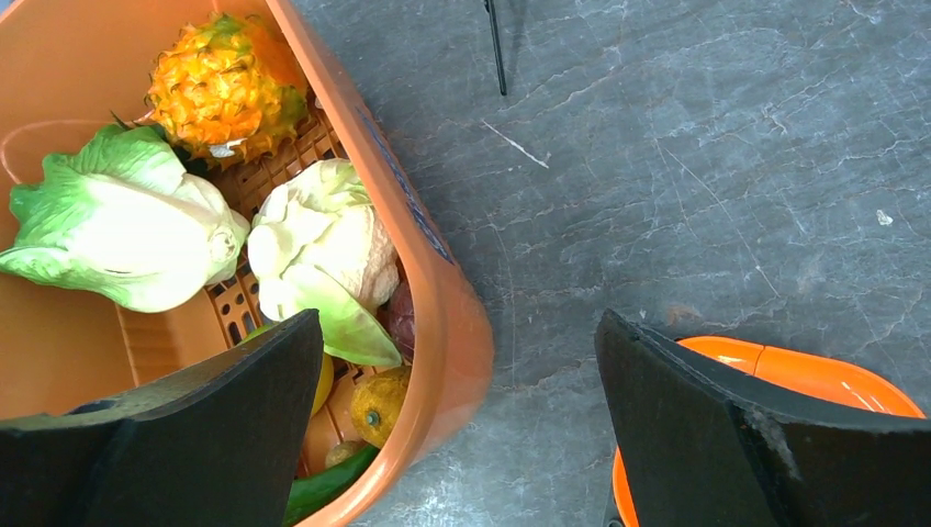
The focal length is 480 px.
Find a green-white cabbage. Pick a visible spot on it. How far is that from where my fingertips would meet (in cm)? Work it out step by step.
Where the fingertips would meet: at (458, 318), depth ≈ 15.0 cm
Green-white cabbage: at (131, 235), depth ≈ 27.6 cm
Forward = object depth − fingertip depth = 27.6 − 15.0 = 12.6 cm
Right of the fingertips ≈ -19.3 cm
Down from the fingertips ≈ -3.4 cm
Total distance = √(forward² + right² + down²) = √(12.6² + (-19.3)² + (-3.4)²) = 23.3 cm
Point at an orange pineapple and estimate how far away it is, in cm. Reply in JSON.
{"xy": [227, 92], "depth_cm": 31.4}
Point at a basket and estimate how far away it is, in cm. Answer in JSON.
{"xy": [88, 348], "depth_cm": 33.0}
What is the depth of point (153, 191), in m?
0.284
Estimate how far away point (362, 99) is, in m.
0.410
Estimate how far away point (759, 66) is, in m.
0.311
